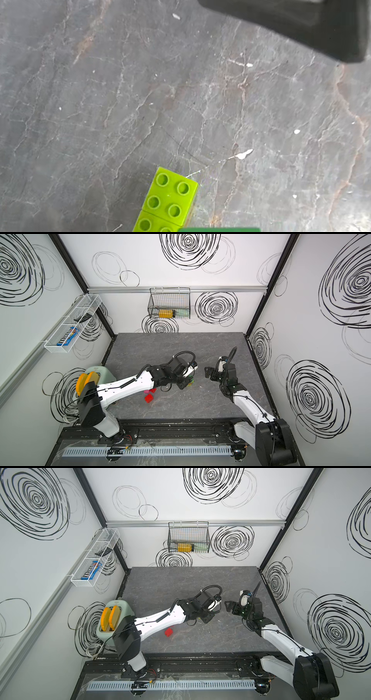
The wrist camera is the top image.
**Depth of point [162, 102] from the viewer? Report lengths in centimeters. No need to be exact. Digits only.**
28

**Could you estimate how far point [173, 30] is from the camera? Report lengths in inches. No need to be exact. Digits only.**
12

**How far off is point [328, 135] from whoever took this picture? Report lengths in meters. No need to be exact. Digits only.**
0.25

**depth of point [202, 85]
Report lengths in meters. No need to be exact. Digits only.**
0.28

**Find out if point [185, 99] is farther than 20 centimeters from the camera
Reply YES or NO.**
YES

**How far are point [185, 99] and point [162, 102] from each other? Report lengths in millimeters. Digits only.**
23

